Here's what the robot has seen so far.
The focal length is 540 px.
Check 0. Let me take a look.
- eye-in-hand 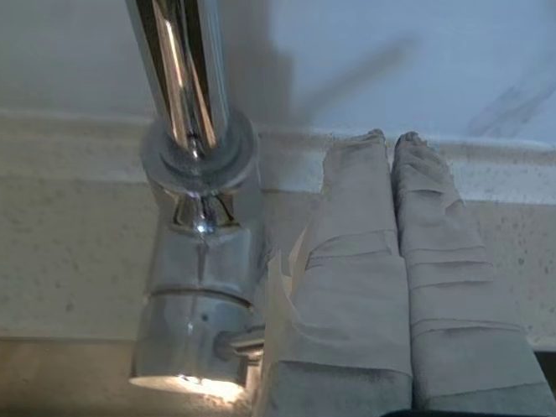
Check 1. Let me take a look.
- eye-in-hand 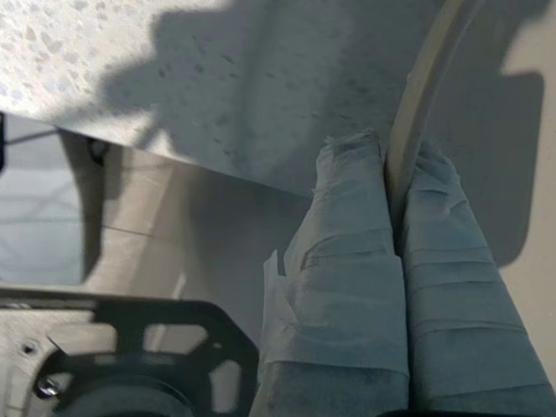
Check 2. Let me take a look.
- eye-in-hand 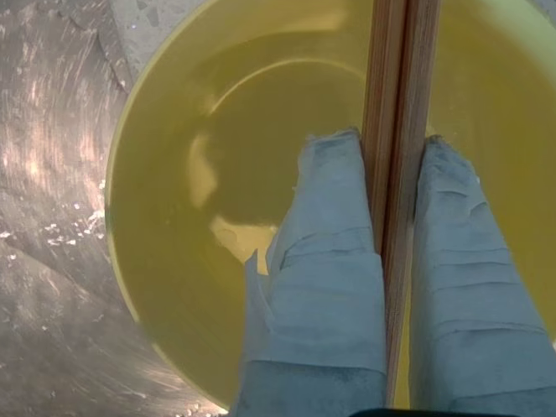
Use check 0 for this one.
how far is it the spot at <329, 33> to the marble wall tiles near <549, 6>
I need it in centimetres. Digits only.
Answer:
9.7
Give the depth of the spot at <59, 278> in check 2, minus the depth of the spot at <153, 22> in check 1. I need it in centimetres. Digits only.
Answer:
22.8
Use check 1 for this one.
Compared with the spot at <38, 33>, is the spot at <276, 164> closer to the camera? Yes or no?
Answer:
no
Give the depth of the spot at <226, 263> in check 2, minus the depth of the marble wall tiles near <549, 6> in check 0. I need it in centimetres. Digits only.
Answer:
-4.4
